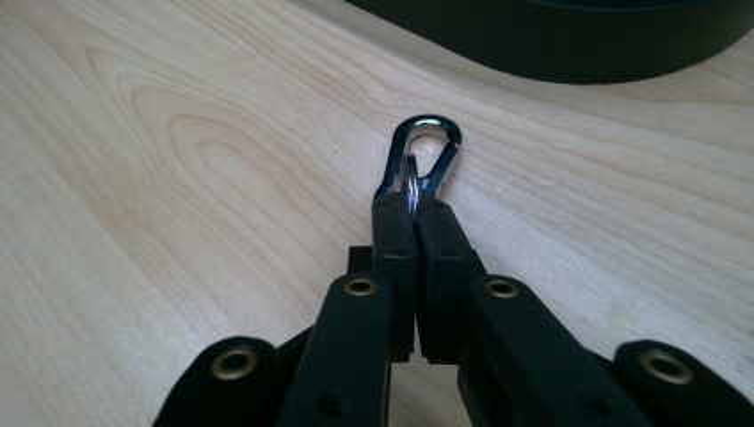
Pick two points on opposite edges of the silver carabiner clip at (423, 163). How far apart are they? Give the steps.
Real span ≈ 2.0 cm
Opposite edges: (389, 152), (448, 172)
Span in pixels = √((448 − 389)² + (172 − 152)²) = 62 px
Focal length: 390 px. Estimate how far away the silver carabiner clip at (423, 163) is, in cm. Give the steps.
Distance from the camera = focal length × real span ÷ span in pixels = 390 × 2.0 ÷ 62 = 12.6 cm
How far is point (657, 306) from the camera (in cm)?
10.4
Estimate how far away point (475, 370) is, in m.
0.07
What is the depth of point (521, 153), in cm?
13.0
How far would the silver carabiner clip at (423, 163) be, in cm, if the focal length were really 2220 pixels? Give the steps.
Distance from the camera = focal length × real span ÷ span in pixels = 2220 × 2.0 ÷ 62 = 71.6 cm
